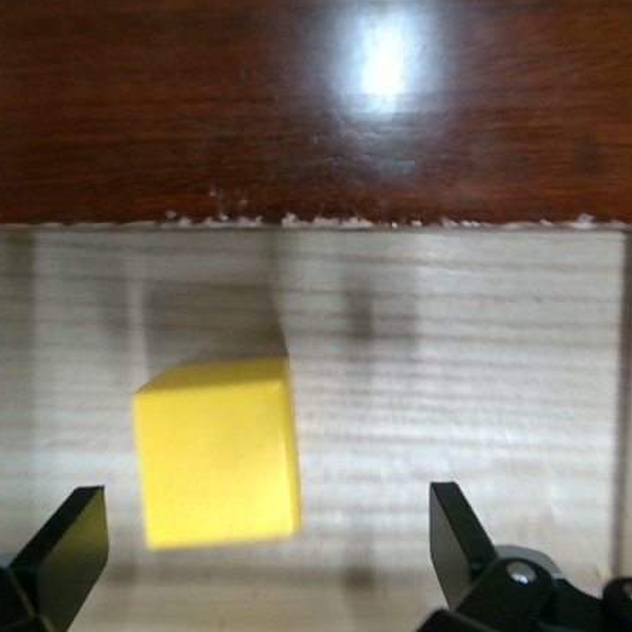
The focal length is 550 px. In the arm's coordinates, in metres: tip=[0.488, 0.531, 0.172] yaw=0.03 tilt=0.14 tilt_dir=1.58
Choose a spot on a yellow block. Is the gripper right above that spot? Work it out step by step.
Yellow block: at (216, 450)
Where the gripper would land: (268, 493)
Gap right in the image ~ -0.015 m
Gap up in the image ~ 0.014 m
Image right, in the arm's axes = (cos(yaw), sin(yaw)) = (cos(0.03), sin(0.03)) = (1.000, 0.030)
Image up, in the arm's axes = (-sin(yaw), cos(yaw)) = (-0.030, 1.000)
Move = gap right * image right + gap up * image up = -0.015 * (1.000, 0.030) + 0.014 * (-0.030, 1.000) = (-0.015, 0.014) m
New position = tip + move = (0.488, 0.531) + (-0.015, 0.014) = (0.473, 0.545) m
Length of the move = sqrt((-0.015)**2 + 0.014**2) = 0.021 m
Lined up (within 0.02 m)? 0.021 >= 0.02, so no
